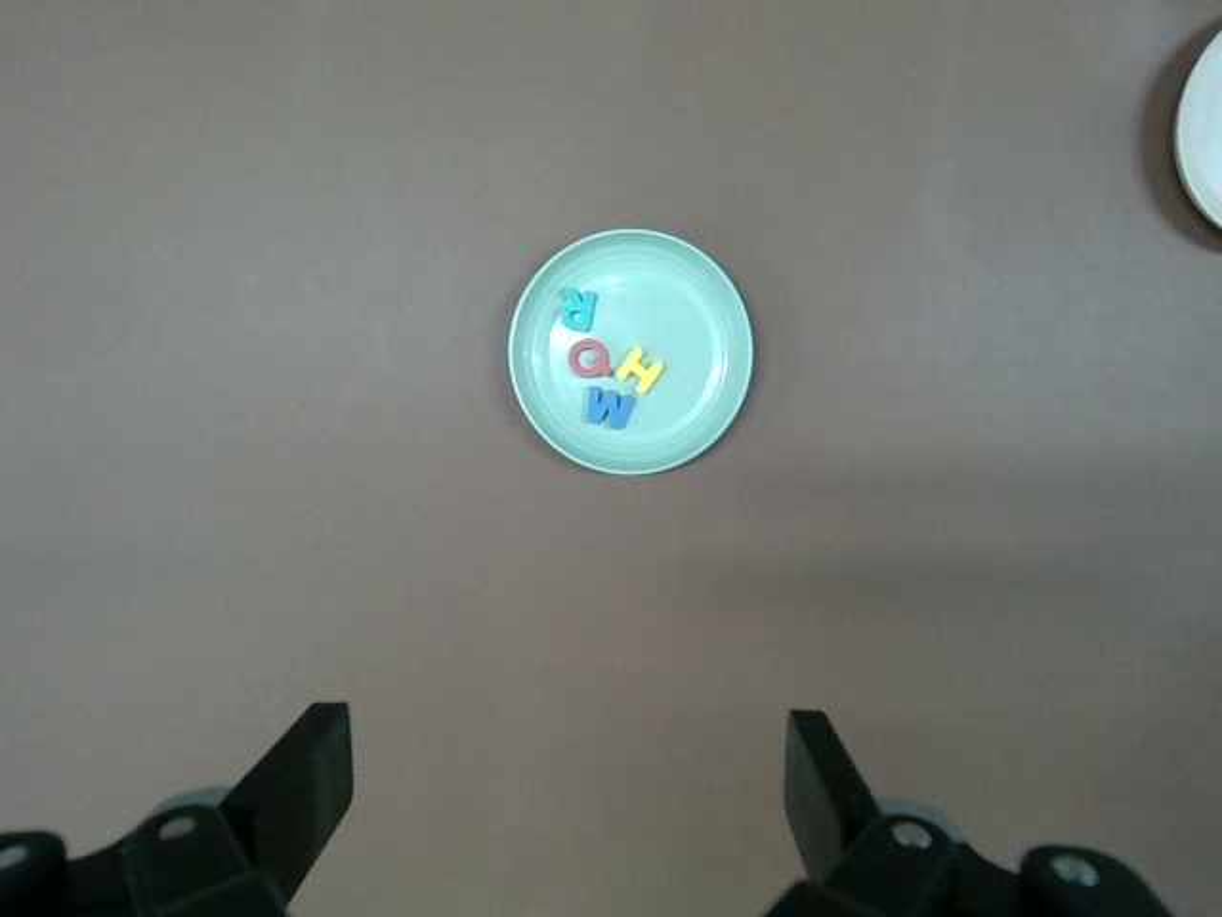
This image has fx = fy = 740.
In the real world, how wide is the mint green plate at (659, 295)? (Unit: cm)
19.9
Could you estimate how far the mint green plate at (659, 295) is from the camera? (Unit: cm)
62.0
